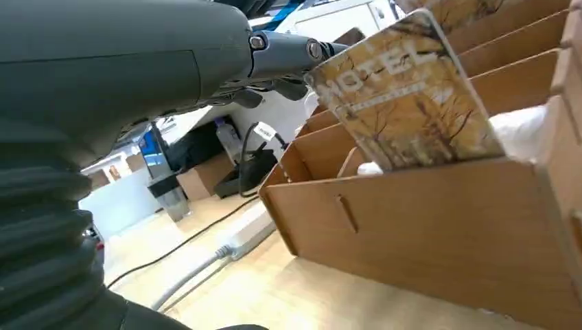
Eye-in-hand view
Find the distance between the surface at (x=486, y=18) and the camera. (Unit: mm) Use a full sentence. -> The estimated depth of the surface at (x=486, y=18) from the camera is 153 millimetres.
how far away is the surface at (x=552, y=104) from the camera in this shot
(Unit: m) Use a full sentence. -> The distance between the lens and the surface at (x=552, y=104) is 0.092 metres.
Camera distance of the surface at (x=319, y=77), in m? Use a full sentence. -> The camera is separated from the surface at (x=319, y=77) by 0.112 metres.
